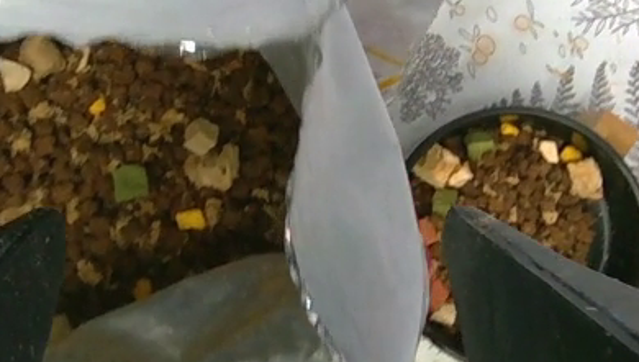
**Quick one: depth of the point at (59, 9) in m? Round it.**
0.12 m

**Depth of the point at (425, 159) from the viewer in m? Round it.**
0.36 m

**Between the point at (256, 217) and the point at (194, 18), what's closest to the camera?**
the point at (194, 18)

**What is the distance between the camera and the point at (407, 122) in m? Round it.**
0.40 m

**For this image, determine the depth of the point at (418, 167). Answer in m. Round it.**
0.36 m

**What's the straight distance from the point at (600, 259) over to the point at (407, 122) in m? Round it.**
0.12 m

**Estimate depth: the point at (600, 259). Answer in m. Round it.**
0.38 m

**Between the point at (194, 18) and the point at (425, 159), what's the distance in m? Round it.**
0.24 m

